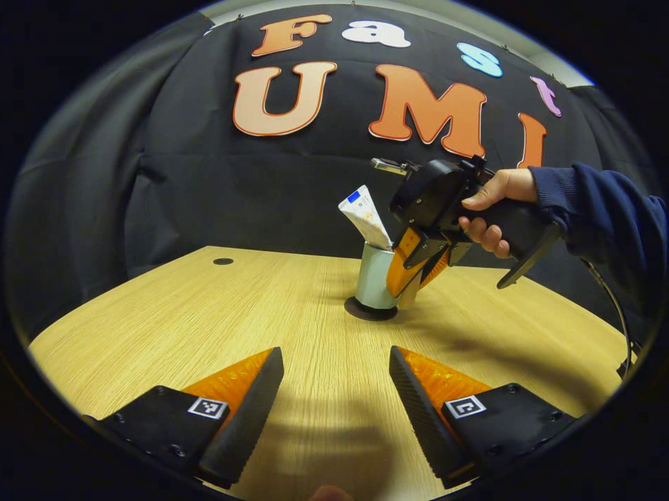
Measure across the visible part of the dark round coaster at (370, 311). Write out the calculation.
Physical size: about 9.3 cm
Edge pixels: (344, 304), (394, 317)
Size in the image = sqrt((394 - 344)^2 + (317 - 304)^2) = 52 px
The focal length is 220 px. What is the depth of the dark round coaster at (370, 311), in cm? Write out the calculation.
Depth = focal length * physical size / size in the image = 220 * 9.3 / 52 = 39.3 cm
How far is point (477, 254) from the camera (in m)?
0.708
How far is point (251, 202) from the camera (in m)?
0.639
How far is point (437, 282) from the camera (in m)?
0.556
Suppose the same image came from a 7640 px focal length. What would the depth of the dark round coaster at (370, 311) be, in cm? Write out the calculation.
Depth = focal length * physical size / size in the image = 7640 * 9.3 / 52 = 1366.4 cm
